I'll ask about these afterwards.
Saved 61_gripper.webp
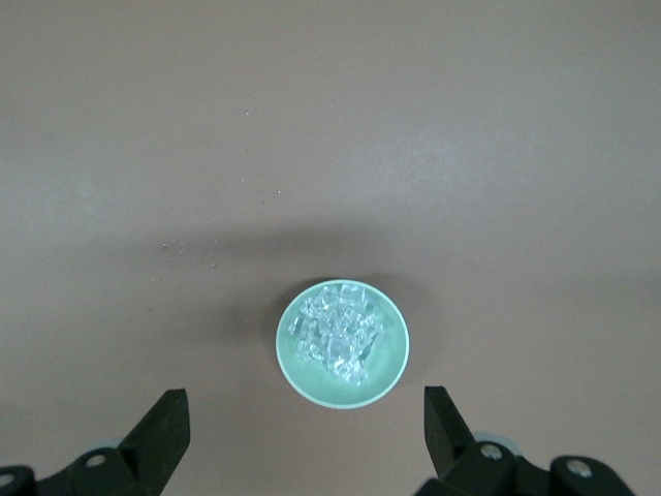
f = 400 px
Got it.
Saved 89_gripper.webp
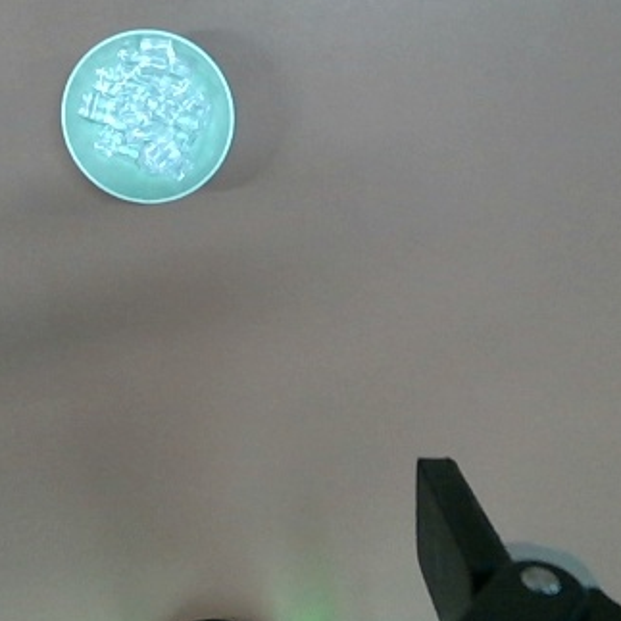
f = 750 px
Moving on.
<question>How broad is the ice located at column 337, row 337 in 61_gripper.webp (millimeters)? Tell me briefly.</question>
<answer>Just about 91 mm.</answer>
